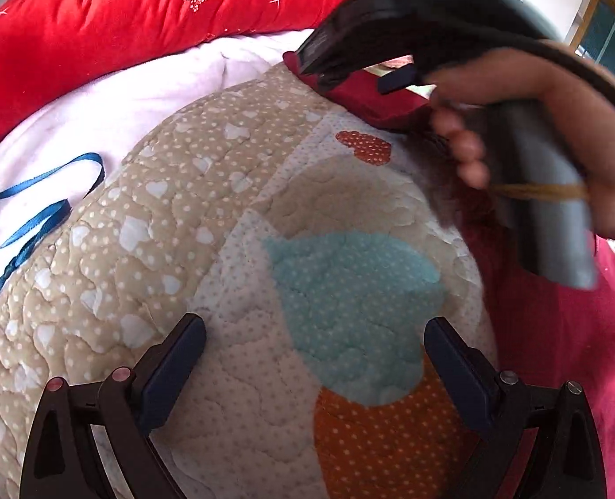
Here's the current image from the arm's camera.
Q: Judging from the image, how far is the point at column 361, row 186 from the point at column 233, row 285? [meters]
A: 0.102 meters
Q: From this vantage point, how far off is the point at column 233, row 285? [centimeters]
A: 11.9 centimeters
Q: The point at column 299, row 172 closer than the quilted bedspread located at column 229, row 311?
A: No
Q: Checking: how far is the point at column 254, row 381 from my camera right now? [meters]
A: 0.097 meters
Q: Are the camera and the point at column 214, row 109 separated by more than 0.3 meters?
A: No
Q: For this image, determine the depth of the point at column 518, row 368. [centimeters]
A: 10.5 centimeters
